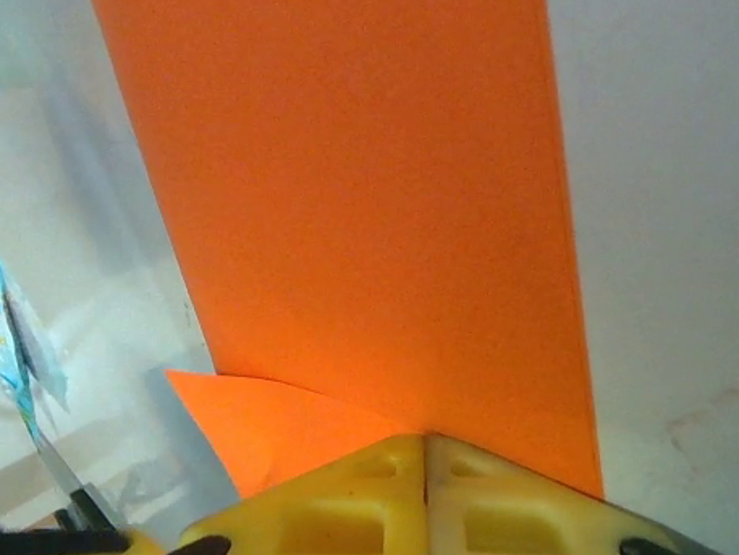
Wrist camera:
### Between point (303, 227) and point (405, 358), how far is it?
[A] 4.3 in [B] 0.5 in [C] 2.1 in [D] 1.0 in
D

### How much distance lies between point (380, 541) and point (655, 217), point to point?
[A] 1.8 in [B] 3.7 in
A

### Estimate the camera's range to point (380, 541).
[A] 4.7 in [B] 7.7 in [C] 2.9 in [D] 12.6 in
C

### Estimate how far from the lens point (377, 513) is.
[A] 0.9 in [B] 2.9 in [C] 1.6 in
B

### I want to know how far point (647, 196) is from the camera.
[A] 2.0 in [B] 6.6 in [C] 3.7 in
A

### what's the real distance point (647, 196) to point (295, 384)
[A] 3.3 in [B] 0.9 in [C] 6.5 in [D] 1.7 in
A

### How far does the camera sit from point (405, 358)?
[A] 5.6 in [B] 3.6 in
B

